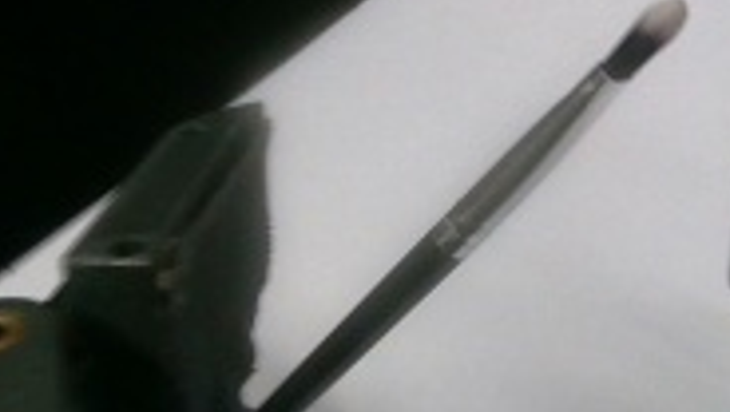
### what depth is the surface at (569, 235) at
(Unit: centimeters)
About 35.0 cm

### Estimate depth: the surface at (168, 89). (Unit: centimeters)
About 112.8 cm

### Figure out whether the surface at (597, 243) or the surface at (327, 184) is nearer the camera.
The surface at (597, 243)

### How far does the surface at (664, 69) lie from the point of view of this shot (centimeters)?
About 39.9 cm

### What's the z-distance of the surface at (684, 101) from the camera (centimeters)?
About 37.9 cm

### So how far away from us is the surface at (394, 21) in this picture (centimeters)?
About 51.4 cm

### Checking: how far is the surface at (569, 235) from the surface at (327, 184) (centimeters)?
About 13.1 cm

